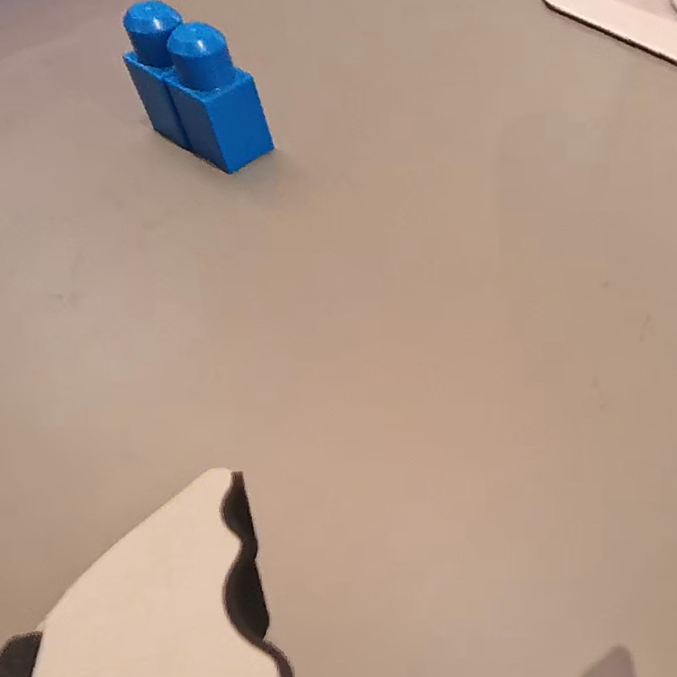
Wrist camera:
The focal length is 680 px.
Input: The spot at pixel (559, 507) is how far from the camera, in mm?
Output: About 245 millimeters
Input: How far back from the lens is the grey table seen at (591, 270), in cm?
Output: About 33.0 centimeters
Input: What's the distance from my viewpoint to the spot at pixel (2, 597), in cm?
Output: About 26.6 centimeters
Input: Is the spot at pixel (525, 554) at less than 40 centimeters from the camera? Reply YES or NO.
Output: YES
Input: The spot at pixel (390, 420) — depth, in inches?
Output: About 11.4 inches
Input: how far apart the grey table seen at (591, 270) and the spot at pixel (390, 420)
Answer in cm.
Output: About 12.9 centimeters
